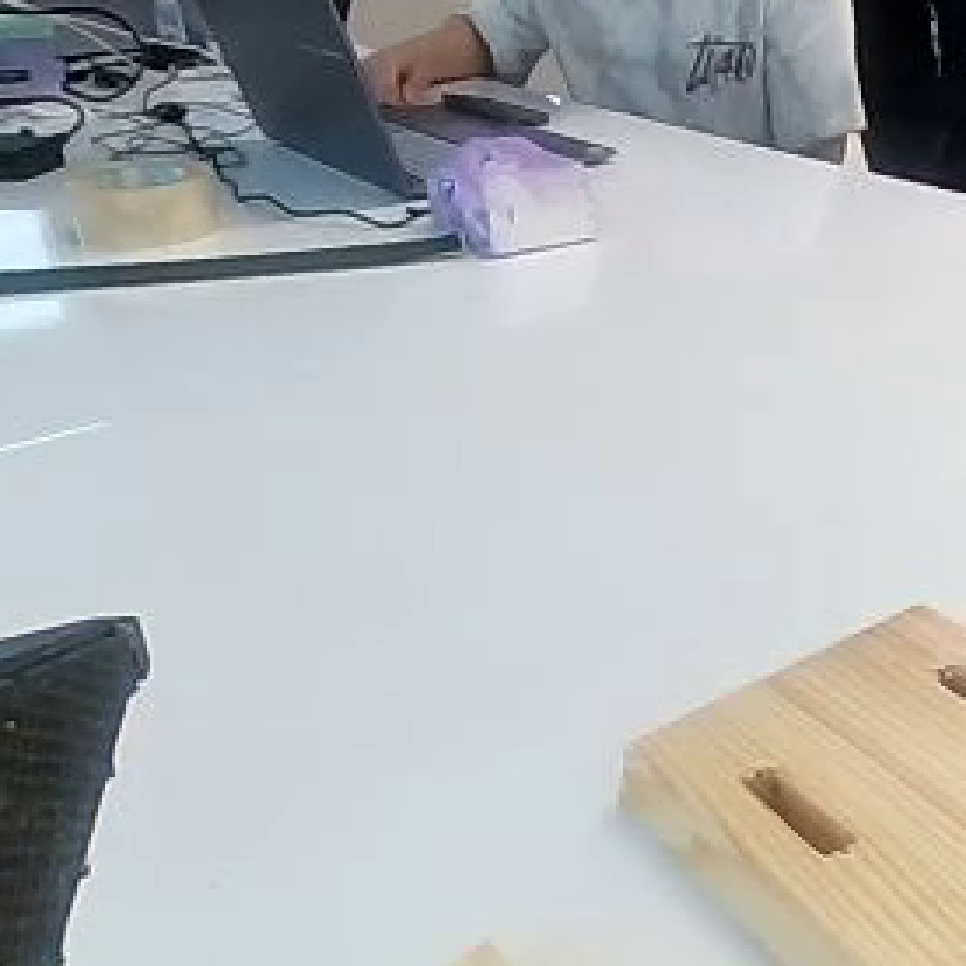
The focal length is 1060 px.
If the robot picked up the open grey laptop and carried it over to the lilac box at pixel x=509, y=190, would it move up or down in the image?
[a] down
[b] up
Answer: a
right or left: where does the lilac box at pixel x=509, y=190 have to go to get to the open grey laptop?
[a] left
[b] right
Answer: a
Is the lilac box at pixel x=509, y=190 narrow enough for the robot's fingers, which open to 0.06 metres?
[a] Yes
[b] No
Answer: b
